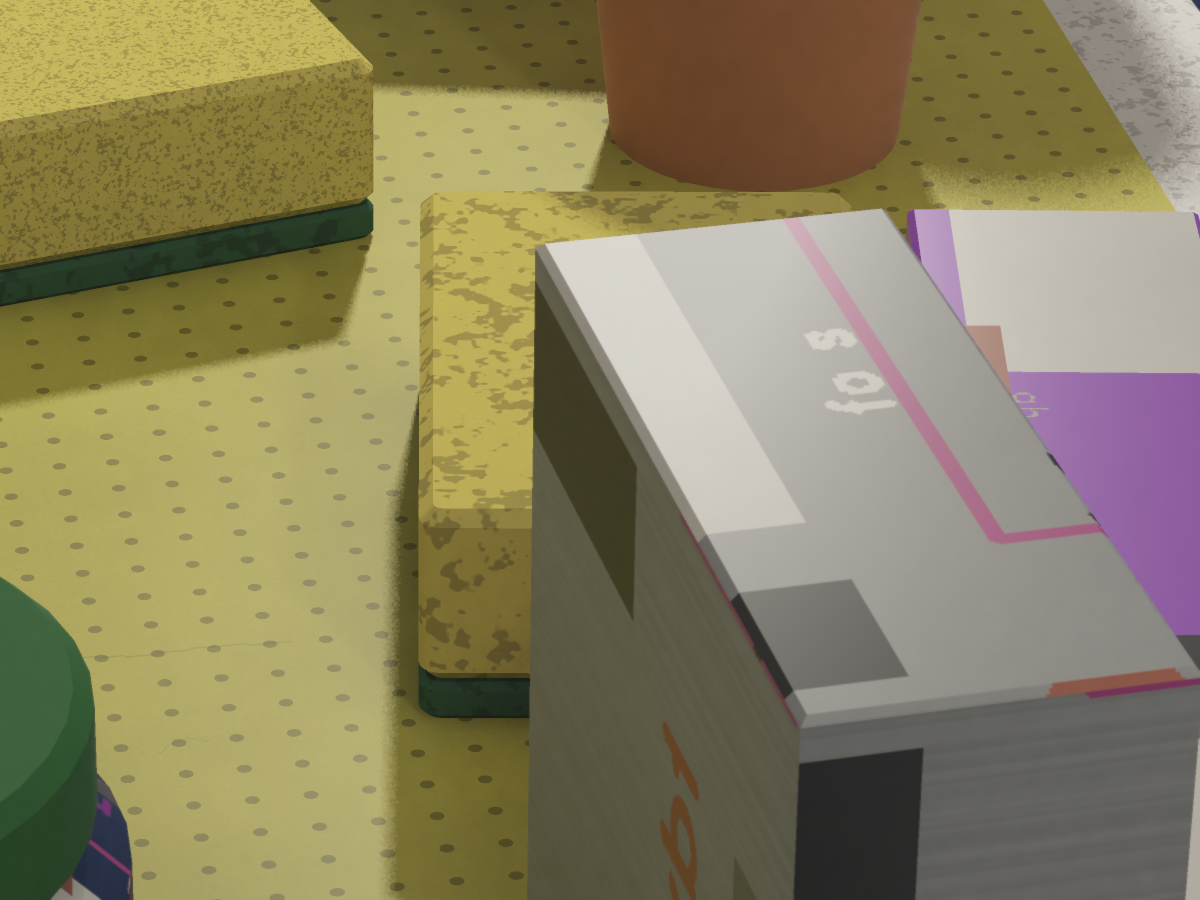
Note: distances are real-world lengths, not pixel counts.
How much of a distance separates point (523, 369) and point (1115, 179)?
0.169 meters

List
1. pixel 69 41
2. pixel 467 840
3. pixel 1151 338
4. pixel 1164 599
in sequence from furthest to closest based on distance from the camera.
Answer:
pixel 69 41, pixel 467 840, pixel 1151 338, pixel 1164 599

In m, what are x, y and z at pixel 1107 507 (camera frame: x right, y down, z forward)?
(0.060, 0.007, 0.644)

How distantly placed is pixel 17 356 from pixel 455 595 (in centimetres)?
13.0

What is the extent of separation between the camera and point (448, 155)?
0.929m

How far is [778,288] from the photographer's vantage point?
1.767ft

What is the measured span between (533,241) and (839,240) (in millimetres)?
283

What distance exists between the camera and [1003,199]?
3.013 ft

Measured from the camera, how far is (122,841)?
54.0 cm

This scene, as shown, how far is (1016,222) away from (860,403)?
19.4 cm

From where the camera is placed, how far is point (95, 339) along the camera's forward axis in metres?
0.869

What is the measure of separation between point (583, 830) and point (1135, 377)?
14.3cm

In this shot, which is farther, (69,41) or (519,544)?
(69,41)

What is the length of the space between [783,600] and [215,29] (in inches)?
16.73

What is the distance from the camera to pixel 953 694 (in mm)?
473

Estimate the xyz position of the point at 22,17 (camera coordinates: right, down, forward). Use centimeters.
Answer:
(-9.5, -7.1, 89.8)

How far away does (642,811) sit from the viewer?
0.529 metres

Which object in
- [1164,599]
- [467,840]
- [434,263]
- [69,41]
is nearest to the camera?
[1164,599]

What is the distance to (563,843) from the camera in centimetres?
56.5

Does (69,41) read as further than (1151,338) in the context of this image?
Yes

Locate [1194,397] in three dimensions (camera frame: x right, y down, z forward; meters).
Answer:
(0.072, -0.006, 0.668)

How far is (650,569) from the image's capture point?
0.515 meters
